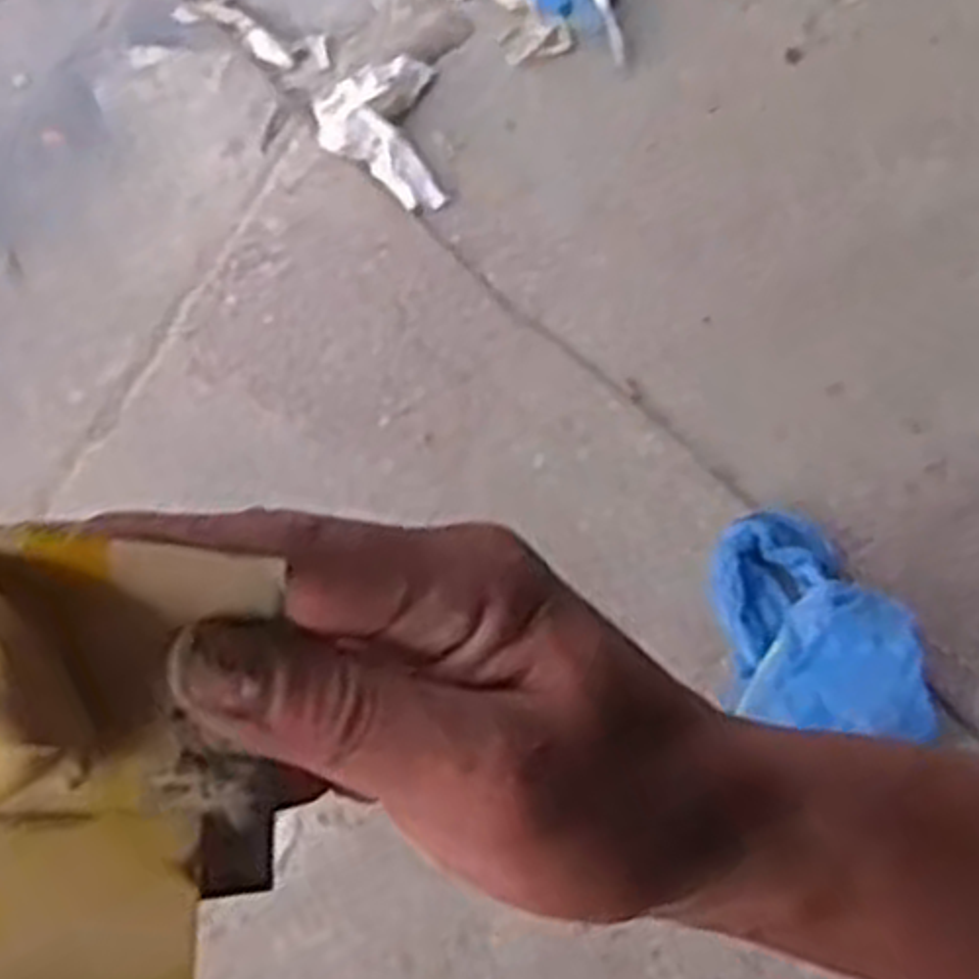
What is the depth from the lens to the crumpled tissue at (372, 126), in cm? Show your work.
Edge pixels: (404, 55), (405, 210)
True size parallel to the image plane ~ 19.2 cm
Apparent size = sqrt((405 - 404)**2 + (210 - 55)**2) = 155 px
Focal length ~ 1490 px
Distance from the camera = focal length * true size / apparent size = 1490 * 19.2 / 155 = 184.6 cm
